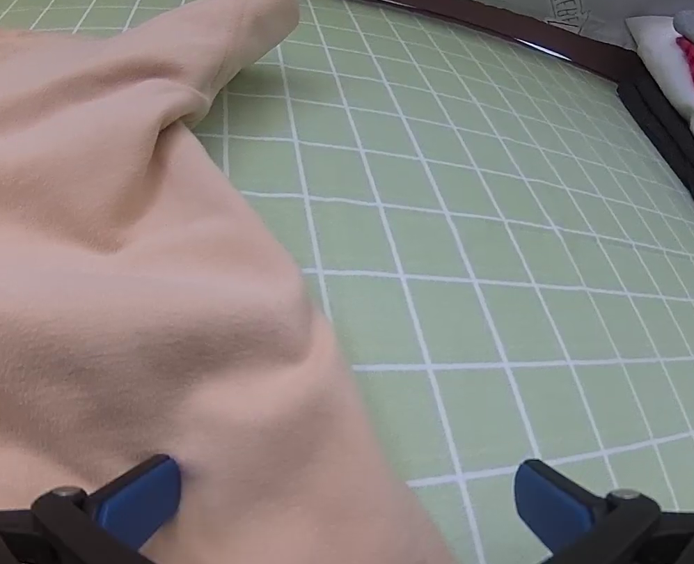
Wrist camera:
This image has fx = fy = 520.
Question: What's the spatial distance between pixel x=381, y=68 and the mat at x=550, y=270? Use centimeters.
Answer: 20.5 centimetres.

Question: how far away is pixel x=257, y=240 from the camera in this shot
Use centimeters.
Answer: 19.0 centimetres.

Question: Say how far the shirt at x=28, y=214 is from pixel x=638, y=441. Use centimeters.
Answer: 29.0 centimetres.

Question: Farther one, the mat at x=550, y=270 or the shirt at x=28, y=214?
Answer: The mat.

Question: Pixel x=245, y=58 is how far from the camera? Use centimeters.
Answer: 25.5 centimetres.

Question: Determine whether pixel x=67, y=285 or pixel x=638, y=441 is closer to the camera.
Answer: Pixel x=67, y=285.

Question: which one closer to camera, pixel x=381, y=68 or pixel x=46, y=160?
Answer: Pixel x=46, y=160.

